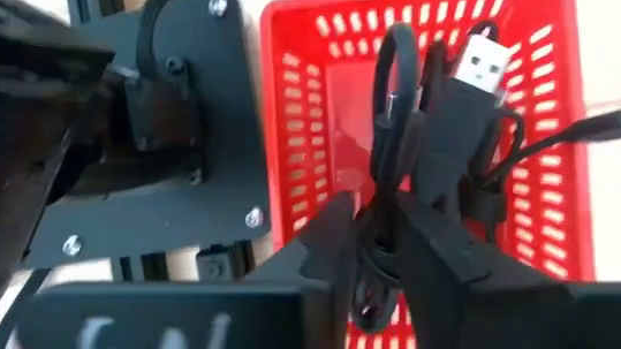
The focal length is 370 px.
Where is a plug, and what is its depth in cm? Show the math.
Position in the image: (487, 55)
Opposite edges: (473, 85), (492, 42)
Apparent size = √((492 − 473)² + (85 − 42)²) = 47 px
True size ≈ 1.8 cm
Distance from the camera = focal length × true size ÷ apparent size = 370 × 1.8 ÷ 47 = 14.2 cm
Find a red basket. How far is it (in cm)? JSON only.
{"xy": [323, 30], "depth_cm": 16.0}
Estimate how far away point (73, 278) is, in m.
0.22
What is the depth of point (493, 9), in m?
0.14
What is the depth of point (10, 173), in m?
0.08
